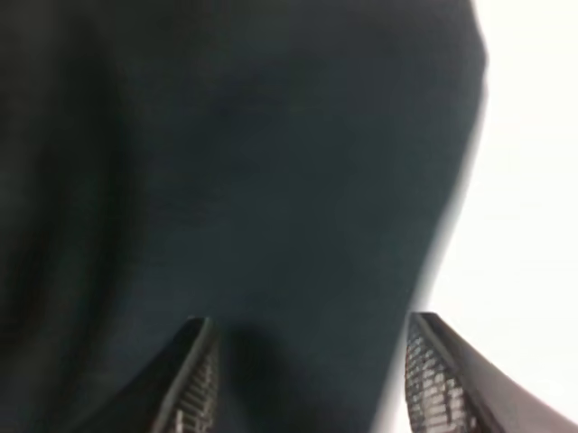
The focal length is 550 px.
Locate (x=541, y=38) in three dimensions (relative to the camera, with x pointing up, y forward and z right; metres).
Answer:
(0.057, 0.176, 0.079)

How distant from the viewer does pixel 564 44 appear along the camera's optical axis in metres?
0.177

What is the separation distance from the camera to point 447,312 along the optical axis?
0.177 metres

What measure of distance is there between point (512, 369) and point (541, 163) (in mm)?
68

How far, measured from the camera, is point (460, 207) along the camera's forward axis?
0.572 ft

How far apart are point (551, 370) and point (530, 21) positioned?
0.113m

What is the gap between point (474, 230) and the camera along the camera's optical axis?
17.6 cm

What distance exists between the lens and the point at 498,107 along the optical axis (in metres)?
0.174

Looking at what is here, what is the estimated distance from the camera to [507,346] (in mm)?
181

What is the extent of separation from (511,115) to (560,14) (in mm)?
36

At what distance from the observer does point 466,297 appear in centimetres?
17.7

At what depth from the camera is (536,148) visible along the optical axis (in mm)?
177

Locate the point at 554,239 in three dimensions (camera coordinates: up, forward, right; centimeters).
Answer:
(-0.7, 18.0, 8.5)

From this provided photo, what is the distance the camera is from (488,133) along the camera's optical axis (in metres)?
0.174

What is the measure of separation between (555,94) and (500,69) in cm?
2.1

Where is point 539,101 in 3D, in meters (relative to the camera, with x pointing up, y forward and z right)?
(0.037, 0.176, 0.079)

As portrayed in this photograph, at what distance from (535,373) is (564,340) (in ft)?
0.047
